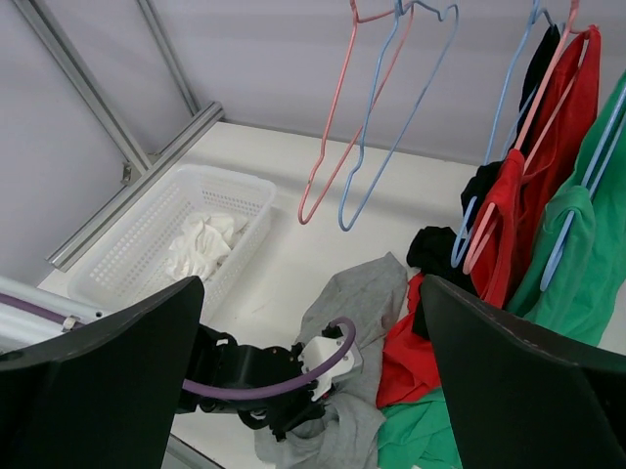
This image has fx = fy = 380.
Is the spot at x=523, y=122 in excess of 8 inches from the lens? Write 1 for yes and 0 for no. 1
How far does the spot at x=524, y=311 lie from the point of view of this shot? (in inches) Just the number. 15.5
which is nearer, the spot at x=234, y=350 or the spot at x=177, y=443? spot at x=234, y=350
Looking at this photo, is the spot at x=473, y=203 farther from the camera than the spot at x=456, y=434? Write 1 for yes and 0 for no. 1
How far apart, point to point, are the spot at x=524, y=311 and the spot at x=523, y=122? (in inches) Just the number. 8.5
